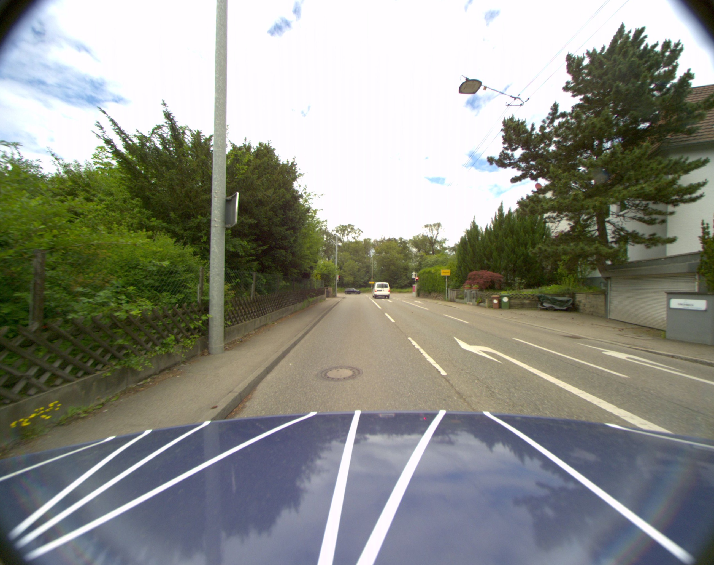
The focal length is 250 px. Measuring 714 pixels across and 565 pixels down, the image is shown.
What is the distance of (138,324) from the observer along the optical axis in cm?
382

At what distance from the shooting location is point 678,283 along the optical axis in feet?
26.5

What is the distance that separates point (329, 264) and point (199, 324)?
28296 millimetres

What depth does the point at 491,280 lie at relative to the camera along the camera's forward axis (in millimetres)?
21951

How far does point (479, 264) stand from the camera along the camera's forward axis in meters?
22.9

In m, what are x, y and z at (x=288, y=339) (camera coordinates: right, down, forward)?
(-2.02, 1.55, 7.21)

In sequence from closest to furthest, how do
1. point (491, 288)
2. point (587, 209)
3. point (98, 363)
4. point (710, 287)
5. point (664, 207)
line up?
point (98, 363), point (710, 287), point (587, 209), point (664, 207), point (491, 288)

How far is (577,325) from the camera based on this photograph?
35.6 ft

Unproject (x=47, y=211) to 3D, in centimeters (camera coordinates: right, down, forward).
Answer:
(-342, -81, 276)

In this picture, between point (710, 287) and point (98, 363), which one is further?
point (710, 287)

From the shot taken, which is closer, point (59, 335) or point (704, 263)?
point (59, 335)

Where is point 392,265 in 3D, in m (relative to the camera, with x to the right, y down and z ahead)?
(9.16, -5.31, 66.69)

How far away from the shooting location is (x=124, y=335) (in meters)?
3.26

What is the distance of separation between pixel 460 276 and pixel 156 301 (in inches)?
966

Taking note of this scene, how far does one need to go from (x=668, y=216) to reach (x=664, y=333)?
18.7ft

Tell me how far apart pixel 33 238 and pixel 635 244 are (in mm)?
17546

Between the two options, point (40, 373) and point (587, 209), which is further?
point (587, 209)

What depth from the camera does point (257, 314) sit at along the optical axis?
7.63 metres

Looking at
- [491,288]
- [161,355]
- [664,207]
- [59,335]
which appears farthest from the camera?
[491,288]

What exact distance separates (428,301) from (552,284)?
35.8 feet

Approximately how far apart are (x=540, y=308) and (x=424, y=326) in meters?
10.9

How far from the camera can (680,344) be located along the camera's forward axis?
7041 mm

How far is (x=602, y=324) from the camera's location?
11.1m
